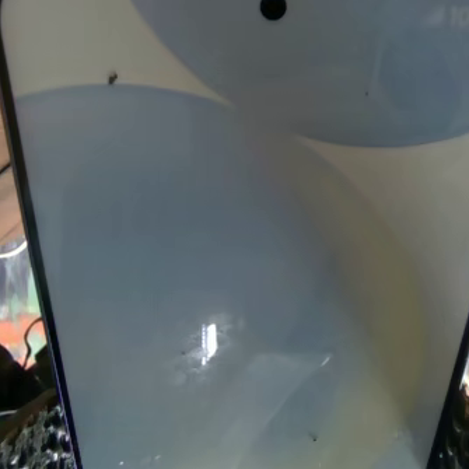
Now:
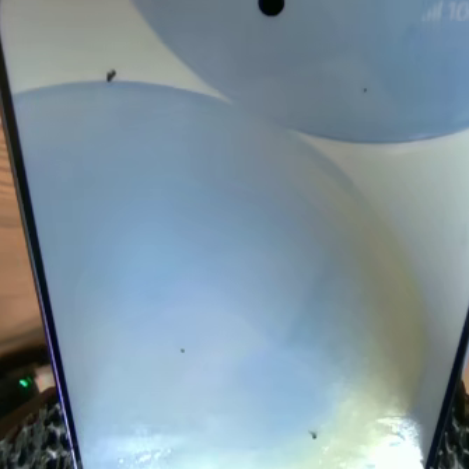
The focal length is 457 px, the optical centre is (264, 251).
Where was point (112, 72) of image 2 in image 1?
moved
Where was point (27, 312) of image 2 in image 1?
out of view
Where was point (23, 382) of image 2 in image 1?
out of view
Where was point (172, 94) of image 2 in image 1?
moved
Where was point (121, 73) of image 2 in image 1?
moved
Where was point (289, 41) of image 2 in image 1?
moved
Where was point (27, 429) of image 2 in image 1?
on the gripper
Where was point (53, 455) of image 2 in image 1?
on the gripper
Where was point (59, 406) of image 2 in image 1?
on the gripper
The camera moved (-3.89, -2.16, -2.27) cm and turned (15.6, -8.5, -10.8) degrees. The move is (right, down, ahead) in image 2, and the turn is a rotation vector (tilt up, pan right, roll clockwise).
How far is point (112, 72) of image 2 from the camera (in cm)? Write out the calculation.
In image 1: it moved, so can't triangulate
Estimated depth ~ 6.2 cm
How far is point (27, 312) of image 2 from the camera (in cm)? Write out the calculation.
In image 1: out of view, so can't triangulate
Estimated depth ~ 39.6 cm
